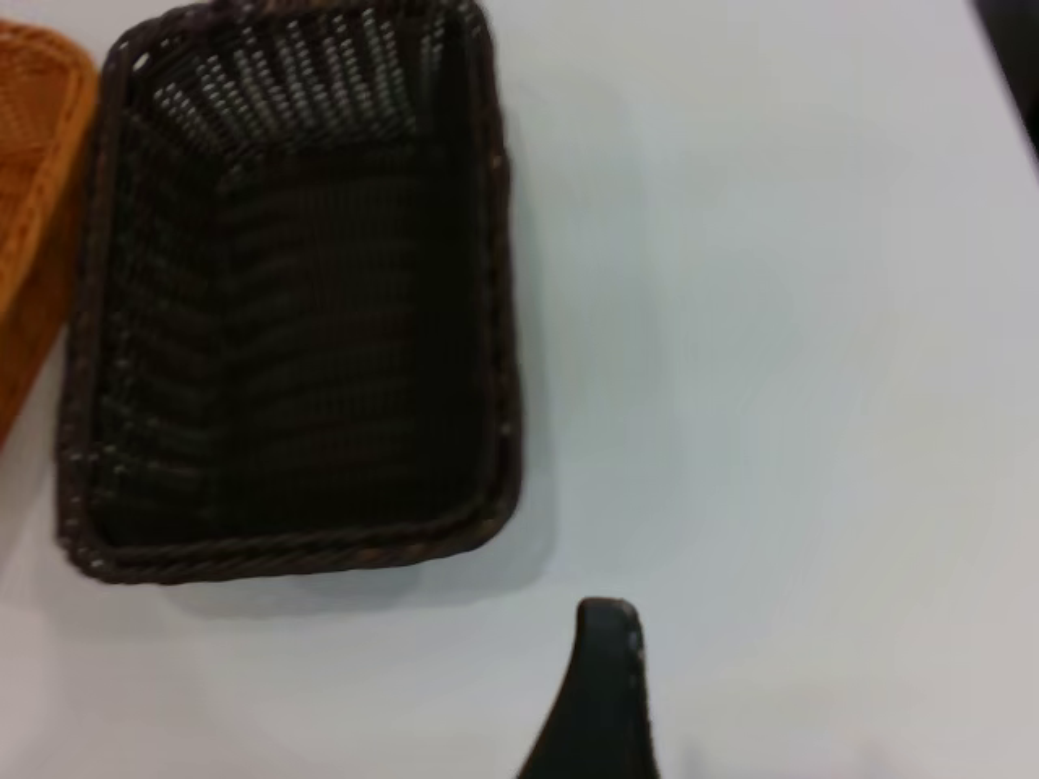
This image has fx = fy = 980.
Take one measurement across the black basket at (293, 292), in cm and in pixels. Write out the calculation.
Real size ≈ 20.6 cm
Edges: (75, 295), (512, 286)
Size in the image = √((512 - 75)² + (295 - 286)²) = 437 px
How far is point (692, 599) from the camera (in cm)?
44.2
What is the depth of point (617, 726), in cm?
9.6
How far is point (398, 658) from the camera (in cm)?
44.6
